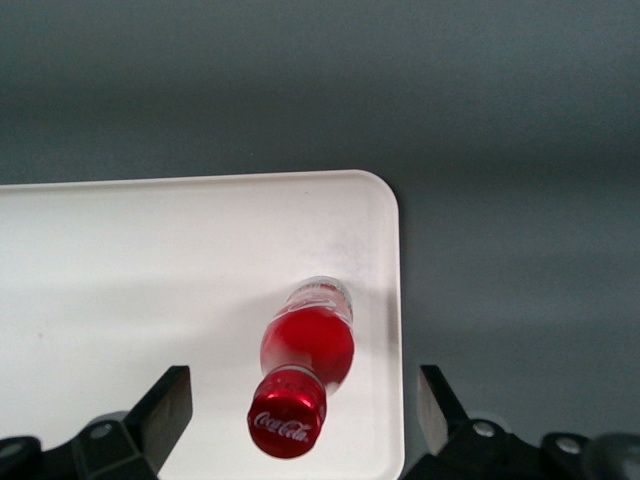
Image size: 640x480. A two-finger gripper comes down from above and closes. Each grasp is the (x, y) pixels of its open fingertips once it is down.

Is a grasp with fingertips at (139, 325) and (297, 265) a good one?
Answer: No

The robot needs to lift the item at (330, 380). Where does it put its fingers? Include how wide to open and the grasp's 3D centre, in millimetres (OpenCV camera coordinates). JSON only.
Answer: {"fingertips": [[231, 401], [358, 363]], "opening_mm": 57, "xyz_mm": [-13, 61, 164]}

